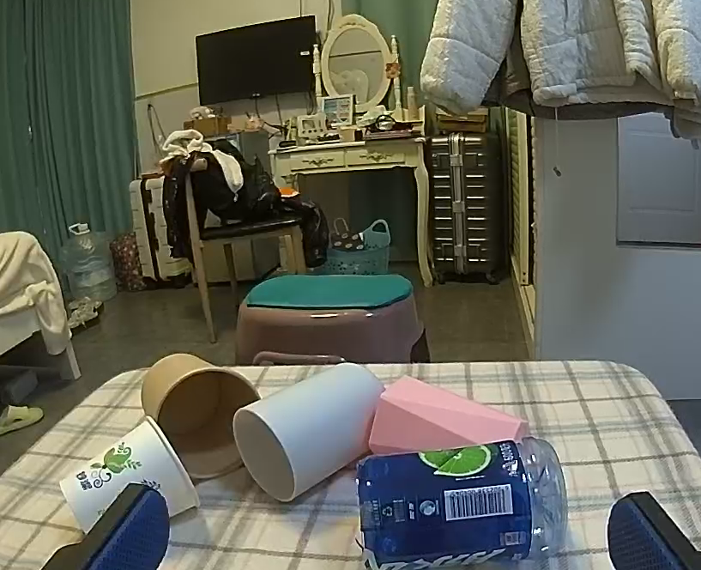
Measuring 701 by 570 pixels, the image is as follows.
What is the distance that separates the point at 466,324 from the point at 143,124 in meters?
2.42

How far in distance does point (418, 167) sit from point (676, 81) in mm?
1566

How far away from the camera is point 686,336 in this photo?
1.21 m

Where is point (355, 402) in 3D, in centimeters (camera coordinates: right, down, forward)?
(0.3, 8.1, 36.1)

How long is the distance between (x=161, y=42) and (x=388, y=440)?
331.3cm

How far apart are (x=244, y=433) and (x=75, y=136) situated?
3705 millimetres

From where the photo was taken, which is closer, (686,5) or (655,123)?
(686,5)

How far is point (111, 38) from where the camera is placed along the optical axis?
304.7cm

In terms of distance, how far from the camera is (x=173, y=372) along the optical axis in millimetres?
382

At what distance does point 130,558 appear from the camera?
0.280ft

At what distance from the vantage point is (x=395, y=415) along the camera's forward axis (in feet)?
1.13

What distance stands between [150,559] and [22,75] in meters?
4.23

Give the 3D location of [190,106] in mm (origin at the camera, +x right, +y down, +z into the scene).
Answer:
(-975, -1097, 2999)

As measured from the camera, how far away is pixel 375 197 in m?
2.65

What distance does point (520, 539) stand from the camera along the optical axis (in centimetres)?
23.7

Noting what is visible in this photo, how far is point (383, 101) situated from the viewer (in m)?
2.64

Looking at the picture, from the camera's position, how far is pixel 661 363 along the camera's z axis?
124.9 centimetres

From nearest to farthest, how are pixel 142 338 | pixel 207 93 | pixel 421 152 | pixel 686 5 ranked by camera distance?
pixel 686 5 → pixel 142 338 → pixel 421 152 → pixel 207 93

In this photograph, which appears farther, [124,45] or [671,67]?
[124,45]

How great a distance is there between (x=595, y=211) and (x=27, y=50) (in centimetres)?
397.7

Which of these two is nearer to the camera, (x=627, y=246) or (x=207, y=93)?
(x=627, y=246)

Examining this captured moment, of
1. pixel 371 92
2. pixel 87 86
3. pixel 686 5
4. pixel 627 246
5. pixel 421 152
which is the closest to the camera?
pixel 686 5

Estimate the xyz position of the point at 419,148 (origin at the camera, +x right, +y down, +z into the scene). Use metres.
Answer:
(0.304, -0.623, 2.348)
